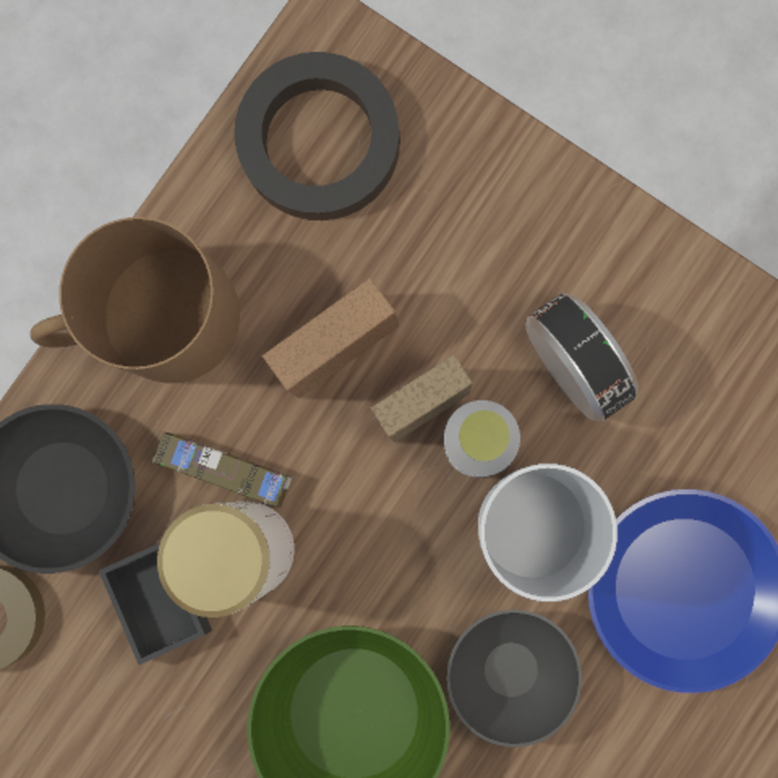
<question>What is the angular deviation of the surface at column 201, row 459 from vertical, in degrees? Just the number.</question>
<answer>90</answer>
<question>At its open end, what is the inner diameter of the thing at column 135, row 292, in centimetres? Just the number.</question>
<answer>9.2</answer>
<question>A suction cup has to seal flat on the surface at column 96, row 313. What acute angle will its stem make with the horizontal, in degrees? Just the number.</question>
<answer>0</answer>
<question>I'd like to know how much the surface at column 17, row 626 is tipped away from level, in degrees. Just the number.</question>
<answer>0</answer>
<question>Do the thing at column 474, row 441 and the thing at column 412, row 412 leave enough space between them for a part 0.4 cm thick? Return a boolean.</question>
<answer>True</answer>
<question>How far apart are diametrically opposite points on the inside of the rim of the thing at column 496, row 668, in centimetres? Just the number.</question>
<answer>8.4</answer>
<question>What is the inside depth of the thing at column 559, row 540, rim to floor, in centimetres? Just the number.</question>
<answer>11.7</answer>
